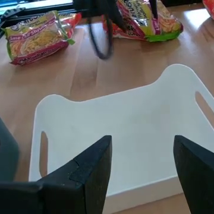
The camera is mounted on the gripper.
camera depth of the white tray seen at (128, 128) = 29cm
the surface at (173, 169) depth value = 24cm
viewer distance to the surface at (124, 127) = 29cm
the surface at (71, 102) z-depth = 29cm
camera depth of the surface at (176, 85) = 29cm
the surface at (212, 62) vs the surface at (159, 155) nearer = the surface at (159, 155)
